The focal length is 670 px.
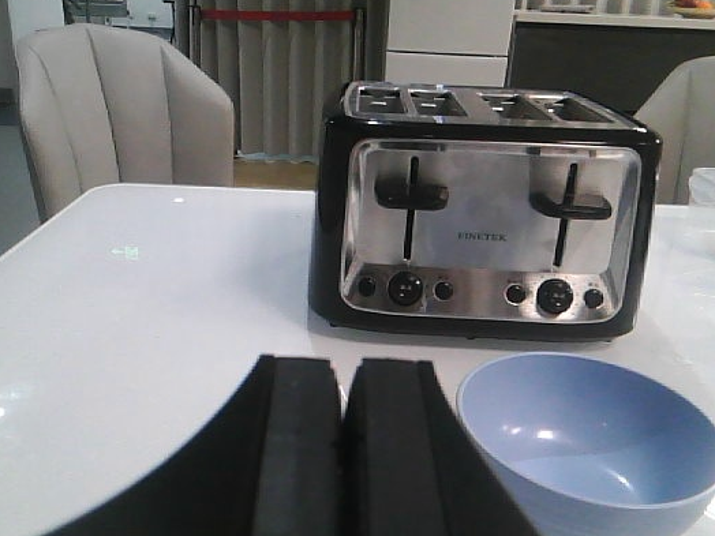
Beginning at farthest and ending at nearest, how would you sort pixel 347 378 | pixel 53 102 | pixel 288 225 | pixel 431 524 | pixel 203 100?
pixel 203 100 → pixel 53 102 → pixel 288 225 → pixel 347 378 → pixel 431 524

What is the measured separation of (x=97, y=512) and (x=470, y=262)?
461mm

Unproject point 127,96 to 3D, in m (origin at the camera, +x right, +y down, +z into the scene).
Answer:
(-0.533, -0.399, 1.542)

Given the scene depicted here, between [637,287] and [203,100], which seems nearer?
[637,287]

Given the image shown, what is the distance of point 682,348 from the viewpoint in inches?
21.63

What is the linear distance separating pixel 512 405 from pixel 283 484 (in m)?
0.350

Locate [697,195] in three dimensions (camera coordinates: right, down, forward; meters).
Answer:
(0.391, -0.083, 0.780)

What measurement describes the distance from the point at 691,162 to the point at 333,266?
4.710 ft

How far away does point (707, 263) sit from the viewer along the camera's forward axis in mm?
734

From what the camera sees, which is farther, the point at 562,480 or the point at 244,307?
the point at 244,307

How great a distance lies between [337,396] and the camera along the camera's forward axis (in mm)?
105

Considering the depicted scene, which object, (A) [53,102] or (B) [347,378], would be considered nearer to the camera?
(B) [347,378]

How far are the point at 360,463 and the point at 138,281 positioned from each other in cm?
57.3

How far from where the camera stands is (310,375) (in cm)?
10.9

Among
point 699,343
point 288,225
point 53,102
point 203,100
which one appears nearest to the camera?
point 699,343

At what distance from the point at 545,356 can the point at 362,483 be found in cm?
35.2

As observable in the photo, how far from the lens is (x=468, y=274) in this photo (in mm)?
517

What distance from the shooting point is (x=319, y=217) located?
51.0 cm

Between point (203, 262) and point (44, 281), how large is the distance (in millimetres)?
146

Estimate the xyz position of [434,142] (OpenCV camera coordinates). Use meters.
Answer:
(0.055, -0.090, 0.481)

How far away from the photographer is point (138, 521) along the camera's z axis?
0.224 ft

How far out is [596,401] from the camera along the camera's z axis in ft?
1.348

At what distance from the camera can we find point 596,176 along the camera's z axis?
48.8 centimetres
